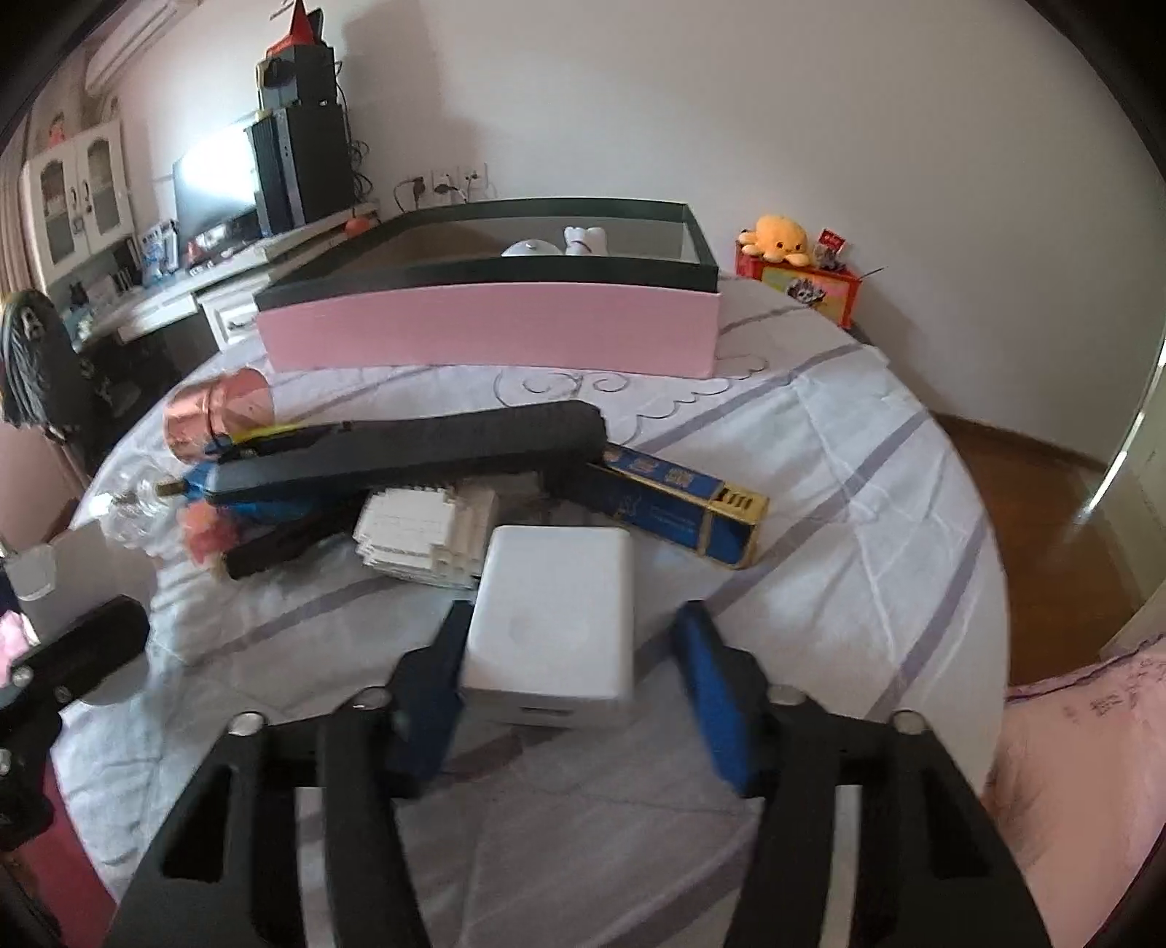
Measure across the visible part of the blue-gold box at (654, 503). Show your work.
True size ≈ 2.2 cm
Edges: (644, 529), (670, 463)
Size in the image = √((670 − 644)² + (529 − 463)²) = 71 px
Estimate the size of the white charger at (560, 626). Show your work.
True size ≈ 3.7 cm
Edges: (470, 624), (632, 628)
Size in the image = √((632 − 470)² + (628 − 624)²) = 162 px
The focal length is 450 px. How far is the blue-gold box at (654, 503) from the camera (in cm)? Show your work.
Depth = focal length × true size / size in the image = 450 × 2.2 / 71 = 13.9 cm
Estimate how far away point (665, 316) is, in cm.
19.6
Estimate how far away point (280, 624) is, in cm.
11.8
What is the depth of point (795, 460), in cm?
16.4
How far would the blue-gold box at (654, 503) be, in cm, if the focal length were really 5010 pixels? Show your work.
Depth = focal length × true size / size in the image = 5010 × 2.2 / 71 = 155.2 cm
